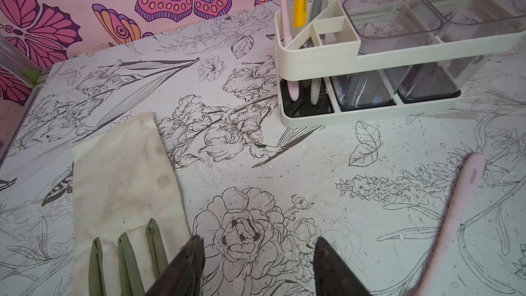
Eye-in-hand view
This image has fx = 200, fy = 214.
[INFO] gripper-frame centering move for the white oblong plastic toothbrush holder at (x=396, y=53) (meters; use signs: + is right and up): +0.127, +0.071
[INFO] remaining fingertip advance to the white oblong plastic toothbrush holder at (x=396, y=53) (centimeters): 13.0
